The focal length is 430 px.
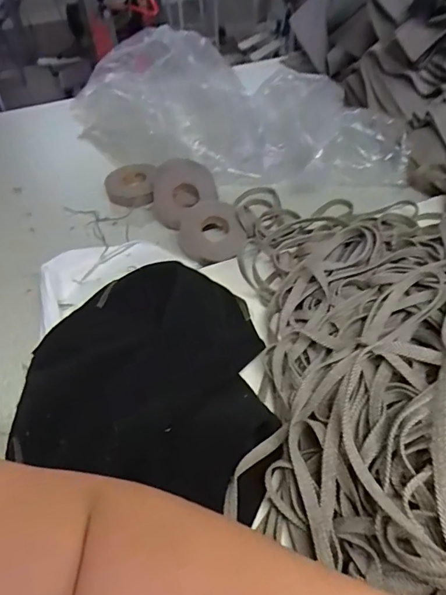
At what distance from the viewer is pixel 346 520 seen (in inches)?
12.85

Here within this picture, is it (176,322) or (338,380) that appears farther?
(176,322)

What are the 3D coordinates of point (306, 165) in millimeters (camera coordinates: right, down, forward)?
(124, -195, 644)

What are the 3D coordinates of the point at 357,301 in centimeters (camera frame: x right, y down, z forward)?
(14.0, 0.4, 45.3)

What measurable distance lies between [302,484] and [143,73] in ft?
2.819

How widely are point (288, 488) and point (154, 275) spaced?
0.937 ft

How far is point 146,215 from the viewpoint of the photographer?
2.220 feet

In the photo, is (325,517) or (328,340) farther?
(328,340)

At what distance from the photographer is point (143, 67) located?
3.063 ft

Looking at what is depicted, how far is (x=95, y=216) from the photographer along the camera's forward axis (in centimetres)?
67.4

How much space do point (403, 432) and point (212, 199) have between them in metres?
0.403

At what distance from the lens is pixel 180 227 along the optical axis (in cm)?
62.0

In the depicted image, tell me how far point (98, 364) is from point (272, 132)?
456 mm

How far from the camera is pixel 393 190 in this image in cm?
68.0

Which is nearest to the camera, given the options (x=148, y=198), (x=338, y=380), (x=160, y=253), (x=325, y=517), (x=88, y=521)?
(x=88, y=521)

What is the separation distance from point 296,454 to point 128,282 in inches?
11.47

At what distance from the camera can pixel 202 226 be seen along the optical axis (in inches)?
24.13

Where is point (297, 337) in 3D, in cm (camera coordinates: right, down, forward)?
(7.6, 4.1, 44.4)

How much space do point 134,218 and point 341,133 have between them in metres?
0.338

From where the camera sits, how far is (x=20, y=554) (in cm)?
25.2

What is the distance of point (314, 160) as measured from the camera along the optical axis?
646 mm

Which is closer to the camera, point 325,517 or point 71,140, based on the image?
point 325,517

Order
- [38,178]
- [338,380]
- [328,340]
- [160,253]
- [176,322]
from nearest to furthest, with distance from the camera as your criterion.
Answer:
[338,380]
[328,340]
[176,322]
[160,253]
[38,178]
